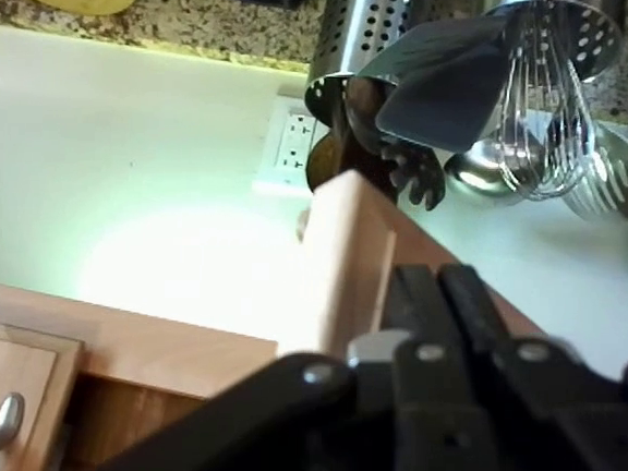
Q1. Tell me how far it is between the spot at pixel (x=625, y=423) and the spot at pixel (x=465, y=412). I need it in inches. Tell me briefly.
A1. Roughly 0.8 in.

Q2. Give me the depth of the spot at pixel (x=151, y=132). I need it in inches. Tell me briefly.
A2. Roughly 34.8 in from the viewpoint.

Q3. For the spot at pixel (x=190, y=206) and the spot at pixel (x=465, y=412), which is farther from the camera? Tell me briefly.
A3. It's the spot at pixel (x=190, y=206).

Q4. Farther one, the spot at pixel (x=431, y=79) or the spot at pixel (x=612, y=403)? Tell me briefly.
A4. The farther one is the spot at pixel (x=431, y=79).

